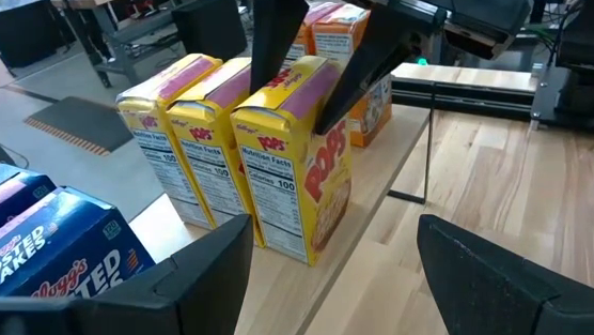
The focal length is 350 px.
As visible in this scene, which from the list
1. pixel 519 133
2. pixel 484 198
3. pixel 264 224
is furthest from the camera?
pixel 519 133

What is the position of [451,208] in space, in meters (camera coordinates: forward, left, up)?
(0.455, -0.207, -0.054)

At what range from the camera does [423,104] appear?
2.175 feet

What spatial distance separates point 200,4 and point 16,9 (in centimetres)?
205.6

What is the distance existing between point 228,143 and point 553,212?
0.426 metres

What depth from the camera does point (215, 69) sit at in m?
0.249

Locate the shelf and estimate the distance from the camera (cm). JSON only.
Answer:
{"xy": [365, 199], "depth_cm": 29.2}

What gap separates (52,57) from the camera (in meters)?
4.221

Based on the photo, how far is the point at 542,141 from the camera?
1.719 ft

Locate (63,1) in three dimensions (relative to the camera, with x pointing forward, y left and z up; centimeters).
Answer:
(308.1, 204.1, 144.9)

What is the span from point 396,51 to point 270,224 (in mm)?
136

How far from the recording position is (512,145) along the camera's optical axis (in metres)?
0.530

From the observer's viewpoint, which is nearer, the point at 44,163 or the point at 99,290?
the point at 99,290

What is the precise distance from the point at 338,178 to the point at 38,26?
4.770 metres

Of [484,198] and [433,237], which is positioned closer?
[433,237]

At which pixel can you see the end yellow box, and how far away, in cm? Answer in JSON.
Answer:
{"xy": [297, 158], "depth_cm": 19.3}

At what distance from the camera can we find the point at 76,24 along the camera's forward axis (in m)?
3.303

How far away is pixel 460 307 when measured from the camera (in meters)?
0.081

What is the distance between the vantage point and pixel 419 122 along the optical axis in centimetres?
36.7
